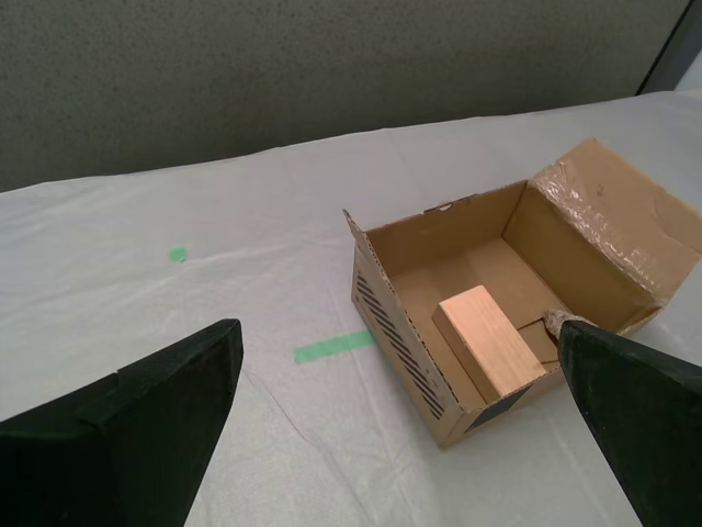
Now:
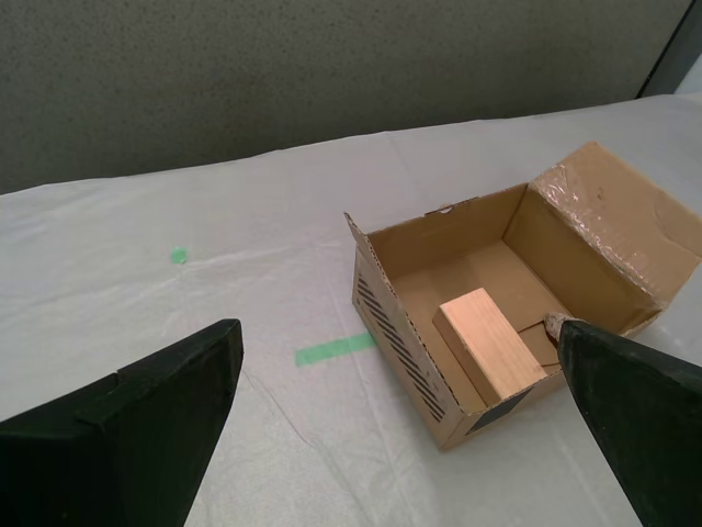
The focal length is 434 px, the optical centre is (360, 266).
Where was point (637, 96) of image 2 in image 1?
[637, 92]
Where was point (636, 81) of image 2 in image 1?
[636, 78]
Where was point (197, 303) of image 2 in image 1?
[197, 301]
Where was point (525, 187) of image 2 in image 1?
[525, 184]
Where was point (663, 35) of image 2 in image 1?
[663, 31]
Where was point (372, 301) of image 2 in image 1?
[371, 298]
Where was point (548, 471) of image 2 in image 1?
[548, 468]
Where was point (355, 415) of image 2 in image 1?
[355, 413]
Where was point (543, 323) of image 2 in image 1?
[542, 320]
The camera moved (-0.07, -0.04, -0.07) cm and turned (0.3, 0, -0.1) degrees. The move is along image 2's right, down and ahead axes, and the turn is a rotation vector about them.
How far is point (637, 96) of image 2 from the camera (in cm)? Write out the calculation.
Same point in image 1: (637, 92)
Lens distortion: small
Corrected for the turn = (637, 92) rotated by (-0.3, 0, 0.1) degrees = (637, 95)
Parallax in y = 95 − 96 = -1 px, too small to triangulate
Depth by eye ≈ 114.6 cm
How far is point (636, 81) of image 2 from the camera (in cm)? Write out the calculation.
Same point in image 1: (636, 78)
Lens distortion: small
Corrected for the turn = (636, 78) rotated by (-0.3, 0, 0.1) degrees = (636, 81)
Parallax in x = 636 − 636 = 0 px, too small to triangulate
Depth by eye ≈ 110.1 cm
